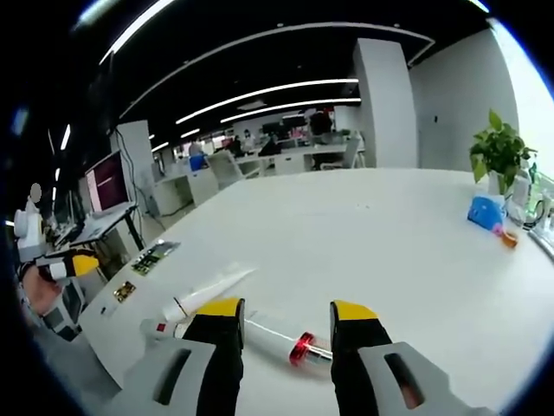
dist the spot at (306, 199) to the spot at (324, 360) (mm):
546
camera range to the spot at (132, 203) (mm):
546
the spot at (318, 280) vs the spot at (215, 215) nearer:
spot at (318, 280)
